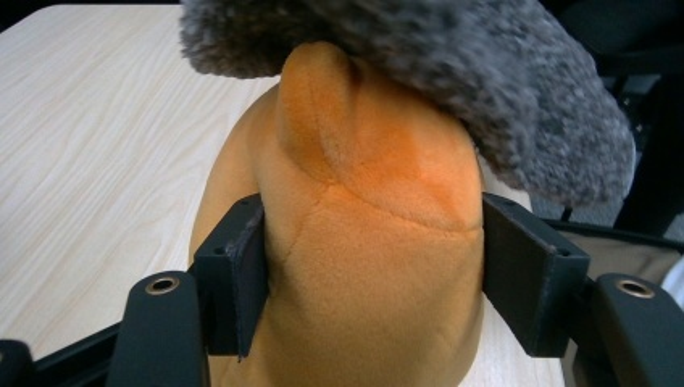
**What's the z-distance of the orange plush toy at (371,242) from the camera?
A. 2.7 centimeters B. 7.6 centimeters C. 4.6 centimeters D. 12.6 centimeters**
B. 7.6 centimeters

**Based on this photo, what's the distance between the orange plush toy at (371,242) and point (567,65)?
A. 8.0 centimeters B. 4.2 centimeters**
A. 8.0 centimeters

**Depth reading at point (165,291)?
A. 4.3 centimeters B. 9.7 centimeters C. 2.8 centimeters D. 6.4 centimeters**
D. 6.4 centimeters

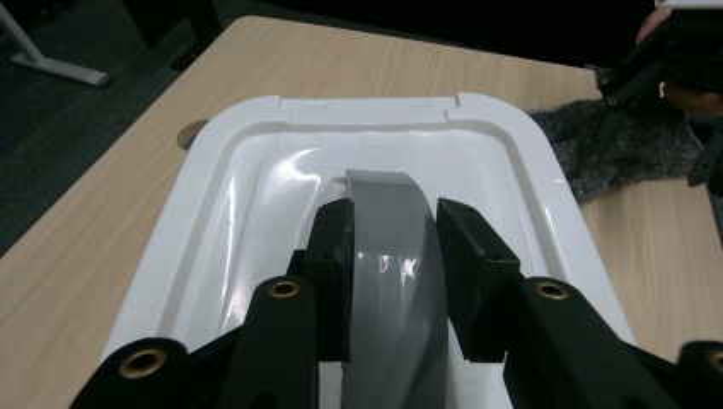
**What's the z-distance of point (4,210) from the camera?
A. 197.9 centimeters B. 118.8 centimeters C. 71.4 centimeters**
B. 118.8 centimeters

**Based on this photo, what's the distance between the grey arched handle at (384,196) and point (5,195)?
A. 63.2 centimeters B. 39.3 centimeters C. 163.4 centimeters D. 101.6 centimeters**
C. 163.4 centimeters

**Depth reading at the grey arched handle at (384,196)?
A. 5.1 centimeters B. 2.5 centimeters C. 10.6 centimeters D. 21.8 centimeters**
C. 10.6 centimeters

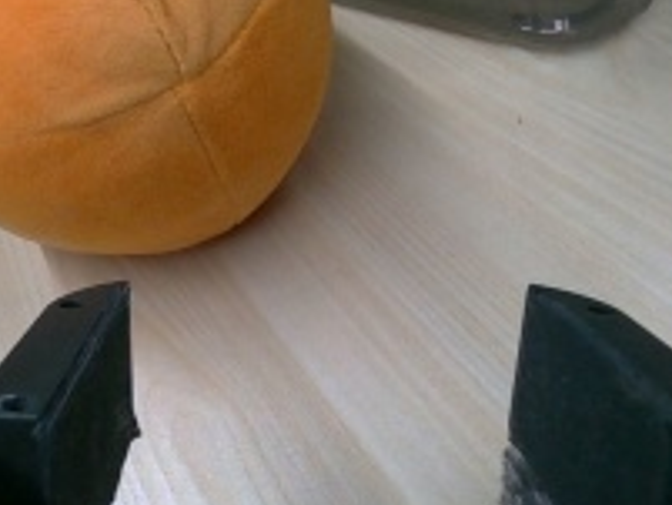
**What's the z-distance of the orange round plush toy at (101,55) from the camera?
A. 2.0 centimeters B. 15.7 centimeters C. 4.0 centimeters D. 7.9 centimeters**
B. 15.7 centimeters

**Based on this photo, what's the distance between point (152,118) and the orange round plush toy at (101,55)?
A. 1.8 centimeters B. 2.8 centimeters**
A. 1.8 centimeters

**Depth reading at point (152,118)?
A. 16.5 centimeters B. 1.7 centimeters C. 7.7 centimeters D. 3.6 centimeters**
A. 16.5 centimeters

